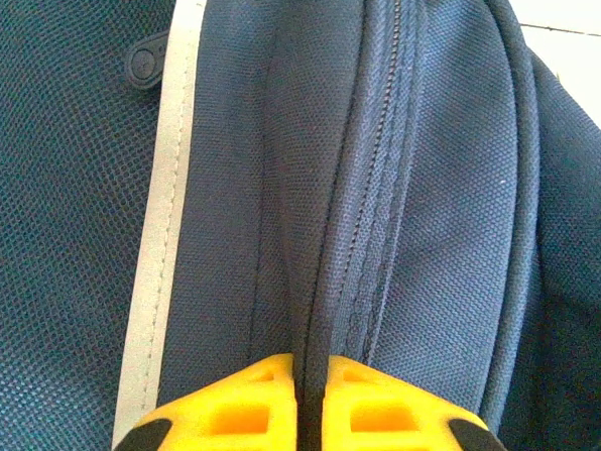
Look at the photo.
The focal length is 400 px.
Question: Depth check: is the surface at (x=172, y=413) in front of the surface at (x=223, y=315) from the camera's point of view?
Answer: yes

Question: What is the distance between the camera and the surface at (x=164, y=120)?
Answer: 11.1 cm.

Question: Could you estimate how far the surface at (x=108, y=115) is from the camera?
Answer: It's about 11.6 cm away.

